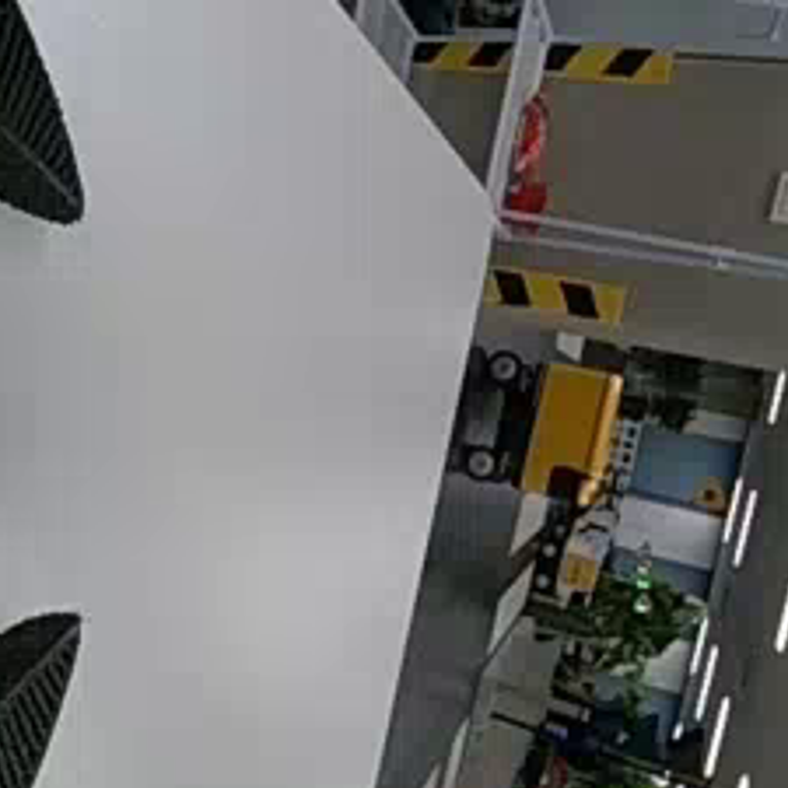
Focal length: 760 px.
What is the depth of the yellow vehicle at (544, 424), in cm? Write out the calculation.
Real size ~ 70.1 cm
Opposite edges: (530, 491), (558, 365)
Apparent size = sqrt((558 - 530)**2 + (491 - 365)**2) = 129 px
Distance from the camera = focal length * real size / apparent size = 760 * 70.1 / 129 = 413.0 cm
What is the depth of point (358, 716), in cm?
54.4
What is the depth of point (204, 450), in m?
0.282
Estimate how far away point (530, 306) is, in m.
2.140
